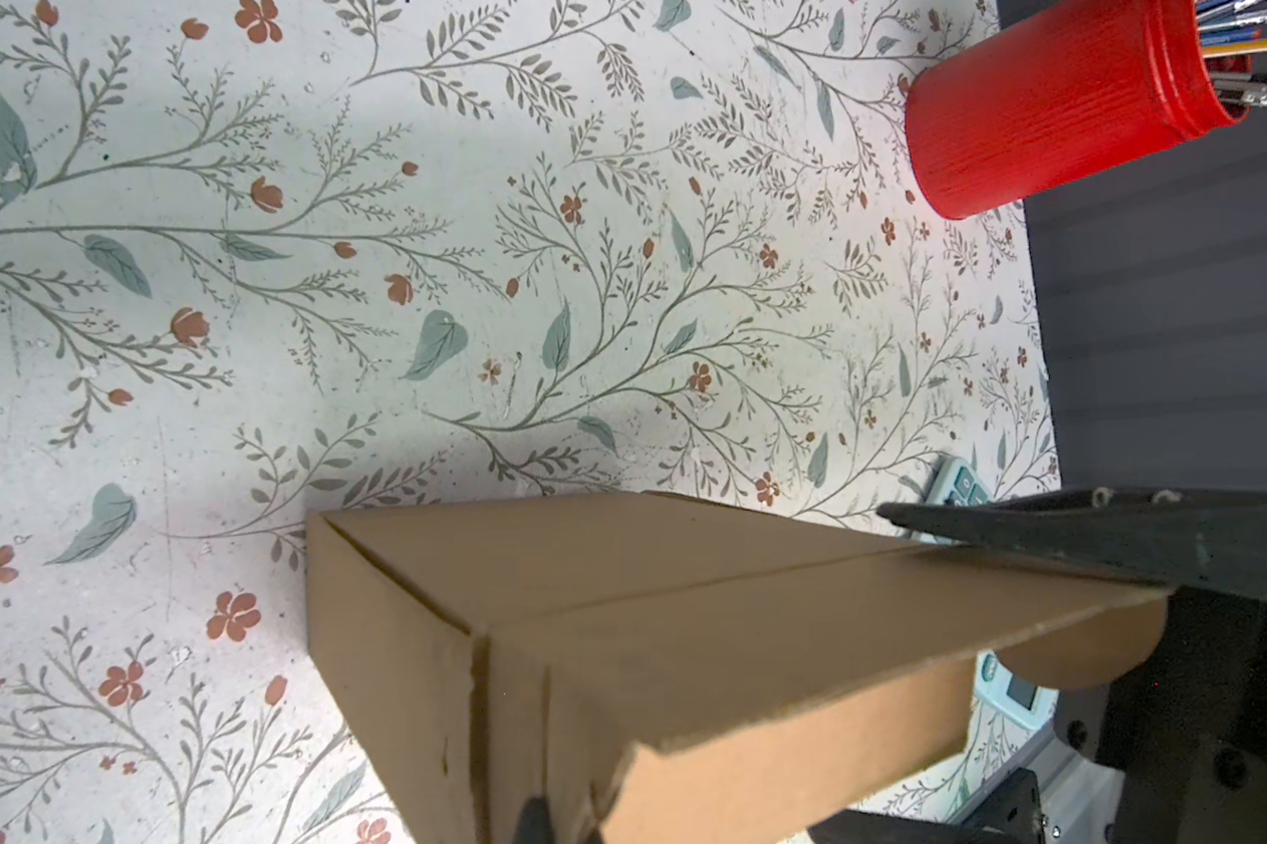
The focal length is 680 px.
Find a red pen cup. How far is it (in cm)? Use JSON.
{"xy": [1084, 88], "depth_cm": 39.3}
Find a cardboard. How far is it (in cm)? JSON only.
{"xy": [689, 665], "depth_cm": 9.8}
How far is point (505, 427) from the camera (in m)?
0.295
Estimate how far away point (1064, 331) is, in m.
0.634
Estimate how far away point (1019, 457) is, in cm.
55.0
